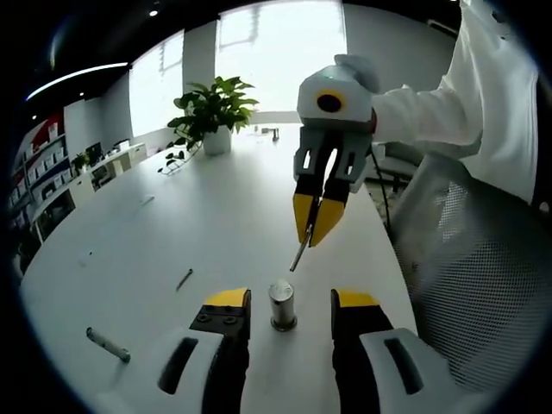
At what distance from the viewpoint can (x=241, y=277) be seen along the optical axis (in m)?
0.216

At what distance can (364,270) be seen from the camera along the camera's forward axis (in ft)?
0.722

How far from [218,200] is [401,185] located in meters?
2.019

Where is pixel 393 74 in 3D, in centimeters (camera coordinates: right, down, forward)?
(130.8, -168.0, 149.9)

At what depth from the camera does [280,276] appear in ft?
0.719

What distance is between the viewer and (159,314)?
0.154m

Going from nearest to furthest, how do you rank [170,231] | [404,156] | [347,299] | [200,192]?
[347,299] → [170,231] → [200,192] → [404,156]

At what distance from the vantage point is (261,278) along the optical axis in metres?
0.216

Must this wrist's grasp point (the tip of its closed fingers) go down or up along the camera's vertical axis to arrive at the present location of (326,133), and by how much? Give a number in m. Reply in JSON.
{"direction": "up", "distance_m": 0.143}

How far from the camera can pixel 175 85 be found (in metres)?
2.052

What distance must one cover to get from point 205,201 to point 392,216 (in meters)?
0.388

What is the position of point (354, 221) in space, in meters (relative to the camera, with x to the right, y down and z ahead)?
(0.119, 0.019, 0.314)

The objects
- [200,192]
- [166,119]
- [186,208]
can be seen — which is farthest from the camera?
[166,119]

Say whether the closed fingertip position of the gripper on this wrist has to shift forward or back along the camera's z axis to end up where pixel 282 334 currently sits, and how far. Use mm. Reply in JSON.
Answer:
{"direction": "forward", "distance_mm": 38}

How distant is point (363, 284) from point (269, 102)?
244.7 cm

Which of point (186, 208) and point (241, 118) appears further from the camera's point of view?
point (241, 118)

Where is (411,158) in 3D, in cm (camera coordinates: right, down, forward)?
(133.5, -56.2, 158.3)

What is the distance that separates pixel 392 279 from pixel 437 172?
17.9 cm

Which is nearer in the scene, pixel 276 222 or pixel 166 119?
pixel 276 222

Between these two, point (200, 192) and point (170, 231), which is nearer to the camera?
point (170, 231)

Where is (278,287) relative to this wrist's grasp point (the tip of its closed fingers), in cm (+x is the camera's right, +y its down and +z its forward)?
(-1.1, 0.2, 1.8)

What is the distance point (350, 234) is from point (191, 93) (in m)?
0.778

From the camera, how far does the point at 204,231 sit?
11.58 inches

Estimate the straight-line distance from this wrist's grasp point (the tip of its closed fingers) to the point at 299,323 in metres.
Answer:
0.077

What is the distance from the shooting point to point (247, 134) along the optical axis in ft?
3.876

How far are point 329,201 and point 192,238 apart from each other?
9.29 inches

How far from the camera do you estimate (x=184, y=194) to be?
42.1cm
